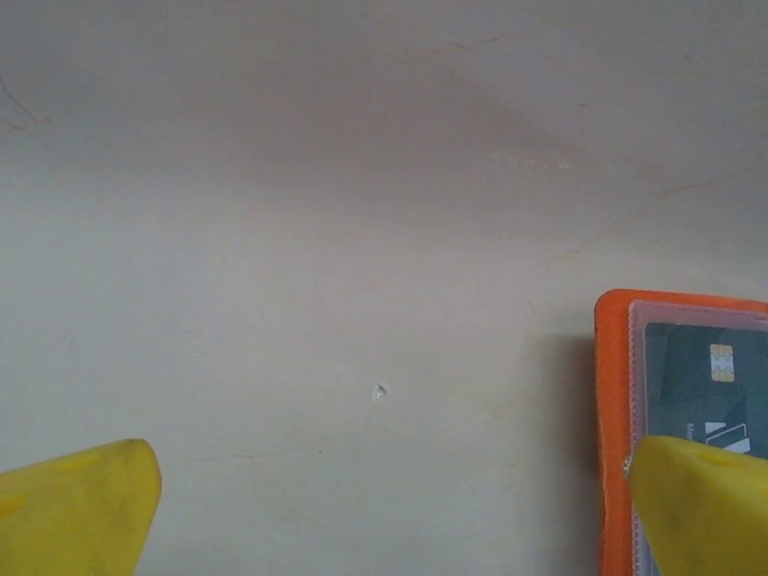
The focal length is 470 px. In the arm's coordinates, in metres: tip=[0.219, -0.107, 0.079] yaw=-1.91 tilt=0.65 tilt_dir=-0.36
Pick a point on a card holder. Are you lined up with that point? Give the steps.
Card holder: at (612, 420)
Where the gripper would land if lowered vertically: (389, 429)
Gap right in the image: about 0.069 m
Gap up in the image: about 0.002 m
Image right, in the arm's axes = (cos(yaw), sin(yaw)) = (cos(-1.91), sin(-1.91)) = (-0.333, -0.943)
Image up, in the arm's axes = (-sin(yaw), cos(yaw)) = (0.943, -0.333)
Move = gap right * image right + gap up * image up = 0.069 * (-0.333, -0.943) + 0.002 * (0.943, -0.333) = (-0.021, -0.066) m
New position = tip + move = (0.219, -0.107) + (-0.021, -0.066) = (0.198, -0.173) m
Length of the move = sqrt((-0.021)^2 + (-0.066)^2) = 0.069 m
Lined up (within 0.02 m)? 0.069 >= 0.02, so no
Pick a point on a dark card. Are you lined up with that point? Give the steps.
Dark card: at (708, 382)
Where the gripper would land if lowered vertically: (389, 429)
Gap right in the image: about 0.100 m
Gap up in the image: about 0.013 m
Image right, in the arm's axes = (cos(yaw), sin(yaw)) = (cos(-1.91), sin(-1.91)) = (-0.333, -0.943)
Image up, in the arm's axes = (-sin(yaw), cos(yaw)) = (0.943, -0.333)
Move = gap right * image right + gap up * image up = 0.100 * (-0.333, -0.943) + 0.013 * (0.943, -0.333) = (-0.021, -0.099) m
New position = tip + move = (0.219, -0.107) + (-0.021, -0.099) = (0.198, -0.206) m
Length of the move = sqrt((-0.021)^2 + (-0.099)^2) = 0.101 m
Lined up (within 0.02 m)? 0.101 >= 0.02, so no
